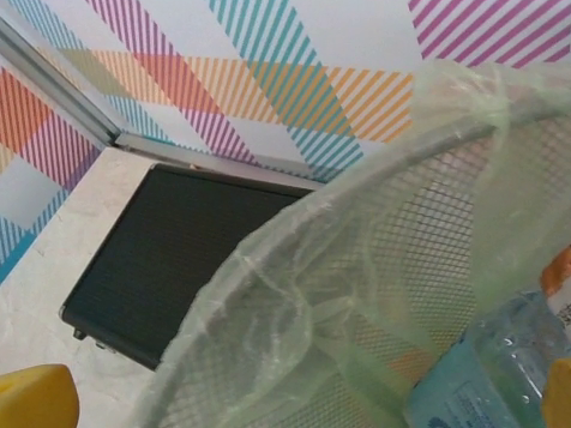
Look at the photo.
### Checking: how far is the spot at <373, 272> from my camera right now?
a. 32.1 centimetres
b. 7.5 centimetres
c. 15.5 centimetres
c

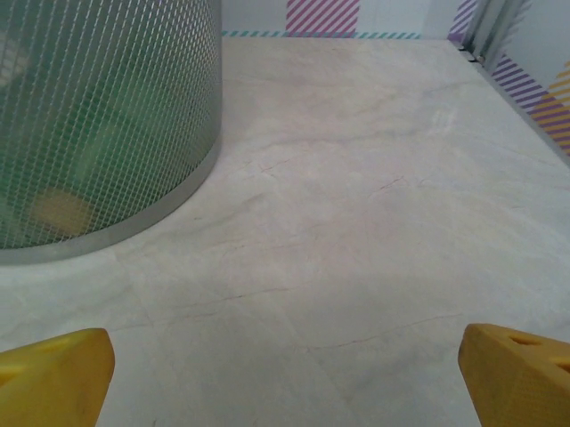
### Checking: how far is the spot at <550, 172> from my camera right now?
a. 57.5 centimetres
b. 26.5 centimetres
b

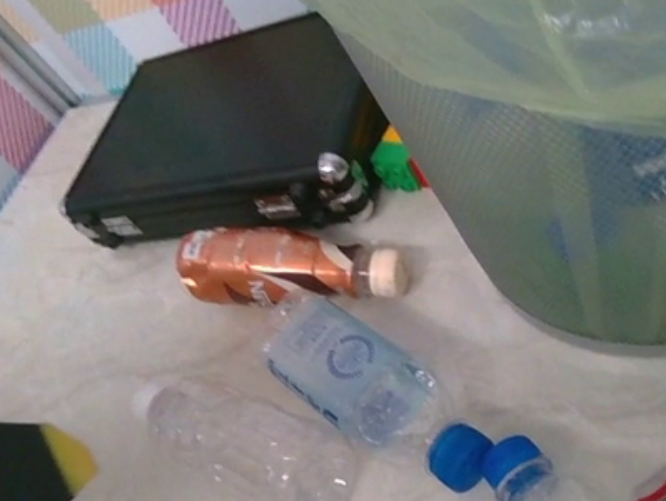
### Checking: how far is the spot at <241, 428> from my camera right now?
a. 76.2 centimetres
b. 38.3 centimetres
b

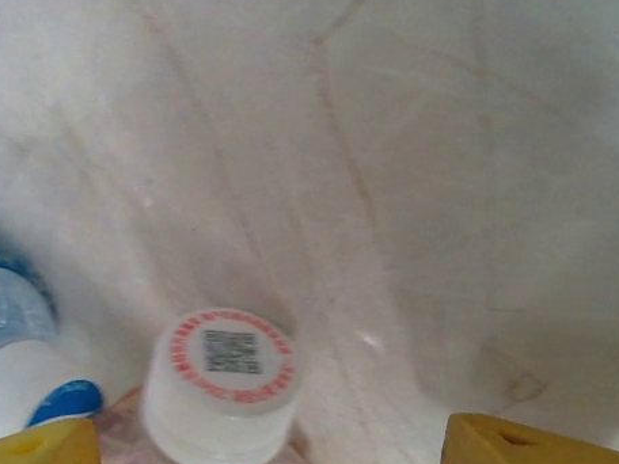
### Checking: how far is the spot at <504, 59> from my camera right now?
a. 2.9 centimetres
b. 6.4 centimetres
b

